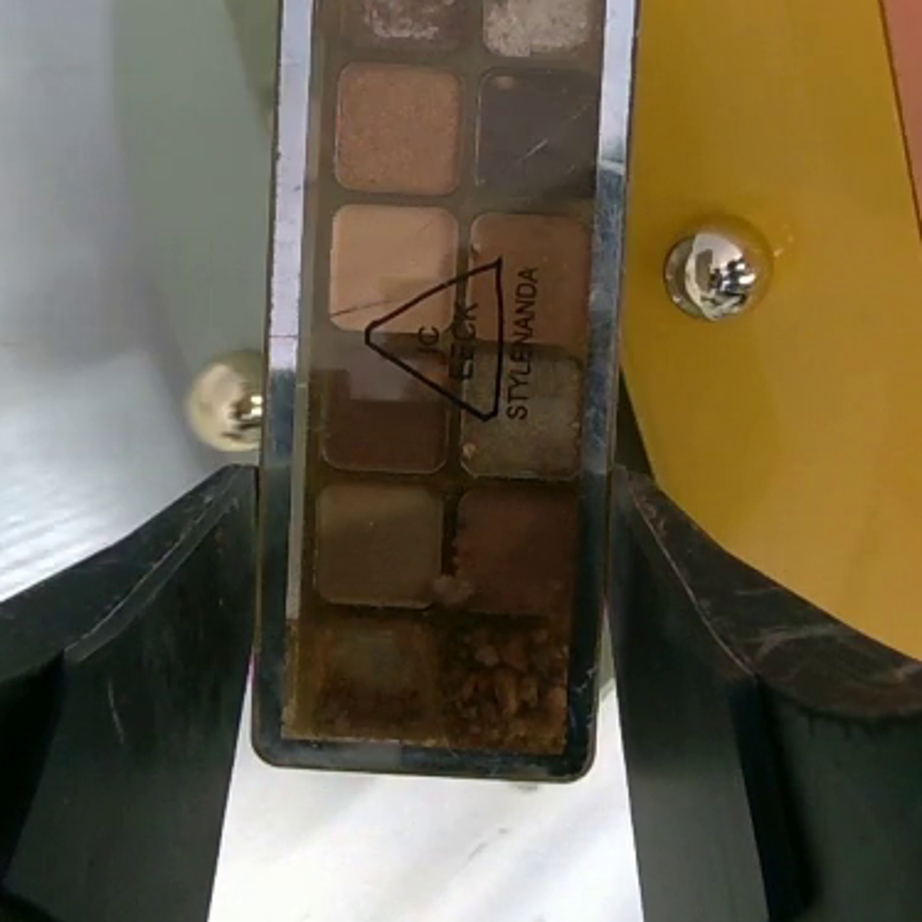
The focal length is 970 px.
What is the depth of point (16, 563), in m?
0.237
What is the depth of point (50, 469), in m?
0.242
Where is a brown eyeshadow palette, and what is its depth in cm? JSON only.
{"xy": [457, 25], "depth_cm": 14.0}
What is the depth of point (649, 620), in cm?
10.6
